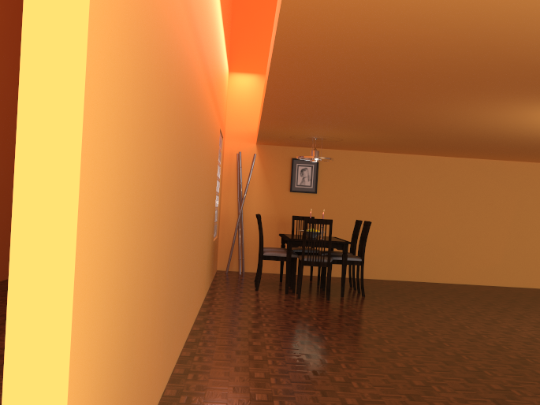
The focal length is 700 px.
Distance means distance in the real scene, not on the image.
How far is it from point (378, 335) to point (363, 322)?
0.55 meters

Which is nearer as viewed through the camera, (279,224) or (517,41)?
(517,41)

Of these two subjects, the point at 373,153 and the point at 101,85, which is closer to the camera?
the point at 101,85

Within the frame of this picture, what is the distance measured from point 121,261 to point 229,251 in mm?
7491

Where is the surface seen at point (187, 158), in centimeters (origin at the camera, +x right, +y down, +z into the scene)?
(-44, -23, 374)

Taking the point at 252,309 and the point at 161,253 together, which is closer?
the point at 161,253

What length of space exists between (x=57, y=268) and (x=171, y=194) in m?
1.70

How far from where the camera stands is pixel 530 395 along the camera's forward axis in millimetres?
3525

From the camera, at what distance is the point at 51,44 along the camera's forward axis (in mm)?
1364

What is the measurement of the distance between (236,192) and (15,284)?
26.3ft

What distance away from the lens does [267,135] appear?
8088 mm

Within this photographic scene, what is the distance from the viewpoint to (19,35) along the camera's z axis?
7.02 metres

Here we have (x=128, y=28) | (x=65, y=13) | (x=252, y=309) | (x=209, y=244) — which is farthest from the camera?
(x=209, y=244)

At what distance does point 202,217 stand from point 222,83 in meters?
2.59

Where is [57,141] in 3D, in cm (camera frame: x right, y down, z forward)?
(-41, -12, 136)

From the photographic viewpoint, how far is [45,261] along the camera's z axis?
1.36m

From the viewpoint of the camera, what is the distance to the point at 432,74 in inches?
162

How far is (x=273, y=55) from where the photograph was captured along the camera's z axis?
12.7 feet

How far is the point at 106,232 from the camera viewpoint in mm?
1662

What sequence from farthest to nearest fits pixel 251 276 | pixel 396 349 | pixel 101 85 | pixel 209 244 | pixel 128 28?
pixel 251 276, pixel 209 244, pixel 396 349, pixel 128 28, pixel 101 85

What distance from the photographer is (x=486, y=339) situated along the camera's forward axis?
5155 mm

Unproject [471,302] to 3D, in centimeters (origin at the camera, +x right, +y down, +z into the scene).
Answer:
(215, 107, 744)

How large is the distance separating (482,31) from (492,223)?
6.77 m
